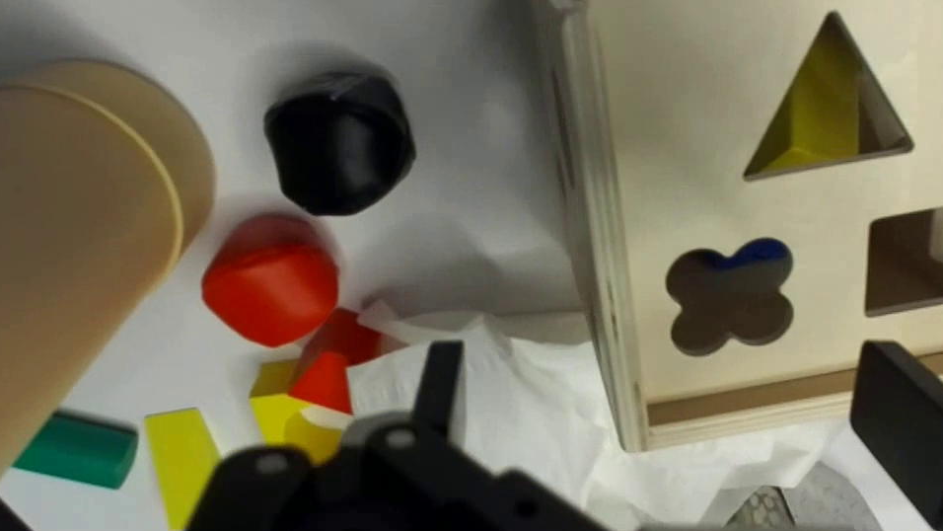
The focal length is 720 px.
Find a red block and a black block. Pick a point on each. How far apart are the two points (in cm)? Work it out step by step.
Red block: at (271, 284), depth ≈ 30.3 cm
Black block: at (340, 142), depth ≈ 27.1 cm
Gap in the image plane ≈ 6.5 cm
Depth gap = 30.3 − 27.1 = 3.2 cm
Straight-line distance = √(gap in the image plane² + depth gap²) = √(6.5² + 3.2²) = 7.2 cm
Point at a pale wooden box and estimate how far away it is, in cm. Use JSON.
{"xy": [811, 211], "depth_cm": 21.3}
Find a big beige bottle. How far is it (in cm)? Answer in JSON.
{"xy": [31, 256], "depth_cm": 19.9}
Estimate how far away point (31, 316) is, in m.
0.193
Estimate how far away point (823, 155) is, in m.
0.260
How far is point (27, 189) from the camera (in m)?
0.212
